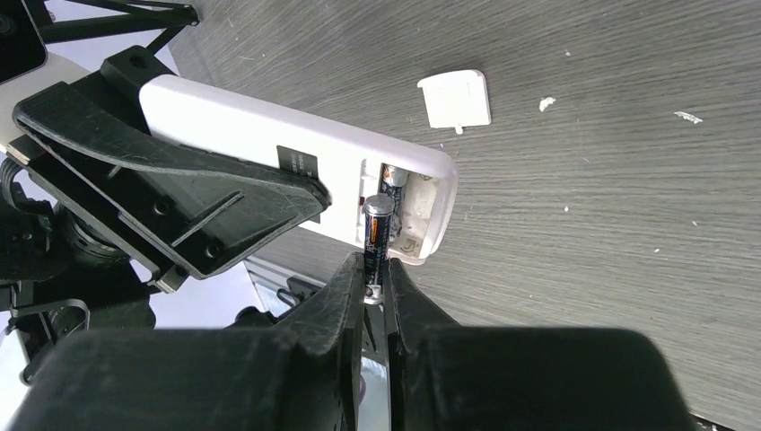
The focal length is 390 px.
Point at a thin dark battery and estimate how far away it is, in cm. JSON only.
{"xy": [379, 204], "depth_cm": 13.1}
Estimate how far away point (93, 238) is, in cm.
21.3
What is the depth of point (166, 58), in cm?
62.2
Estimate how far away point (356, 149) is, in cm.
13.8
